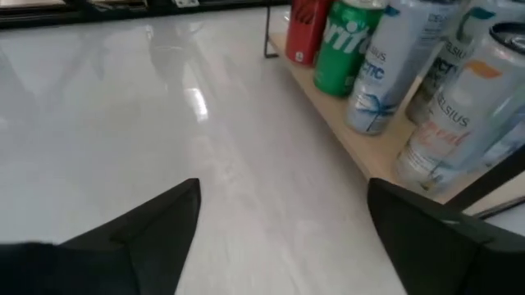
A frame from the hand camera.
Q: The red can @ (308, 13): how far in front of the fingers, along the direction the hand points?
A: About 31.0 cm along the axis.
Q: How far is the green can @ (354, 15) in front of your fingers, counting only the direction they point?
A: I'd say 22.8 cm.
Q: Operator question: is the red can @ (308, 13) on the right of the gripper? Return a boolean.
A: True
Q: Horizontal and vertical move so the jaws point at the green can @ (354, 15)?
A: Shift it 9.3 cm right and 8.8 cm up.
